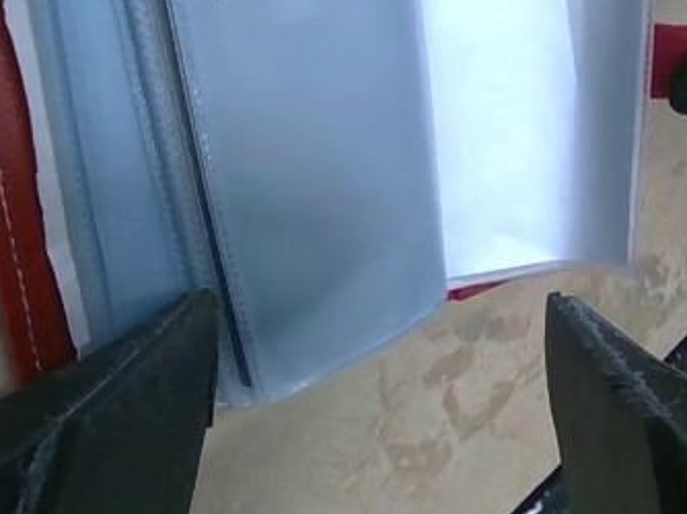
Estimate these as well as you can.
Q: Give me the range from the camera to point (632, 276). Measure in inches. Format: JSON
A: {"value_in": 10.6}
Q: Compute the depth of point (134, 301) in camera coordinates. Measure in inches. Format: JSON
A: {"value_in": 5.8}
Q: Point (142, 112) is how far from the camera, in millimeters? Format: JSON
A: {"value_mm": 136}
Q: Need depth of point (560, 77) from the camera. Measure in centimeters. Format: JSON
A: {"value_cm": 18.3}
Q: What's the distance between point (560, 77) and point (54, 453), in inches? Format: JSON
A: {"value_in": 5.5}
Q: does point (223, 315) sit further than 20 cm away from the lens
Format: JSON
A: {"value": false}
